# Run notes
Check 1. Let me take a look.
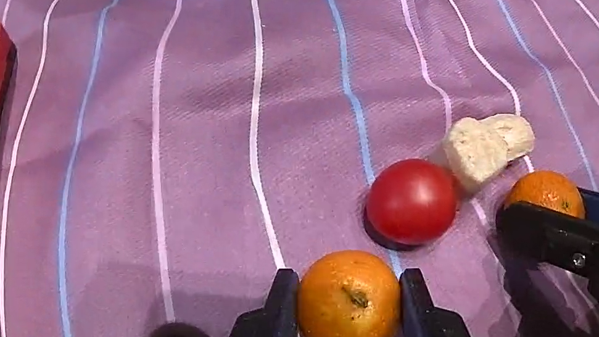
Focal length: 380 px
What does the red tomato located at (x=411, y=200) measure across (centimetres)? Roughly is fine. approximately 3 centimetres
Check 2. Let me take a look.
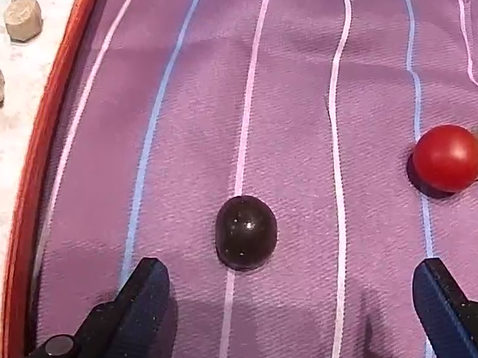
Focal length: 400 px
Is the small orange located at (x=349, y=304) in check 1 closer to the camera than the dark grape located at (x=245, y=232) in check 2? yes
